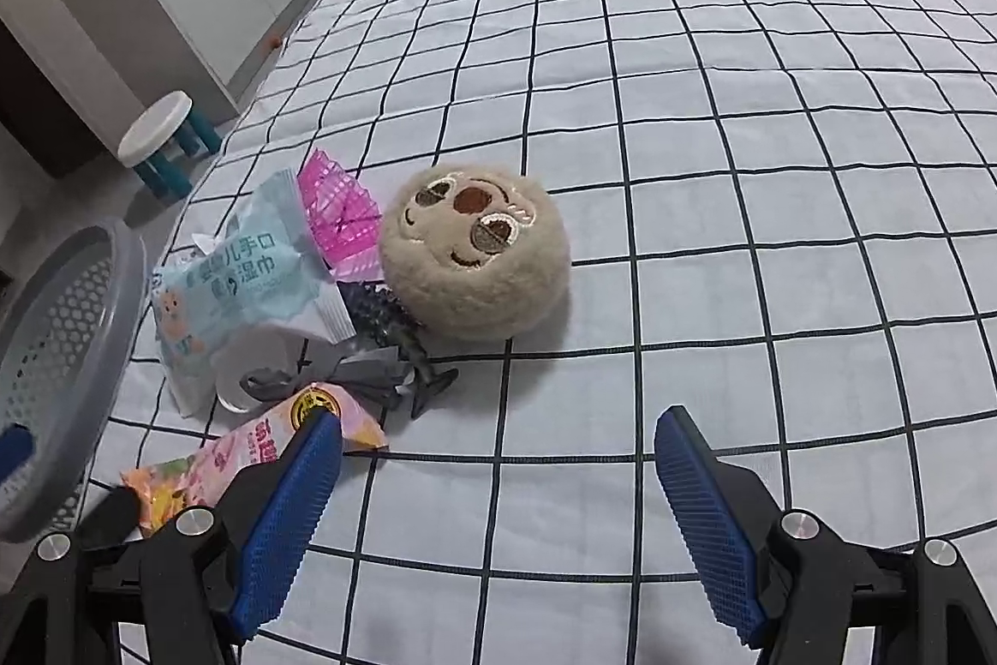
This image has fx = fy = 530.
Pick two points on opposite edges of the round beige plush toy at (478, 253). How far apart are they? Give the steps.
True size ≈ 6.9 cm
Edges: (377, 249), (570, 257)
Size in pixels = √((570 - 377)² + (257 - 249)²) = 193 px
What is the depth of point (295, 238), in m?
0.204
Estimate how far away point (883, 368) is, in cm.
14.4
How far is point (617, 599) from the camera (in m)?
0.135
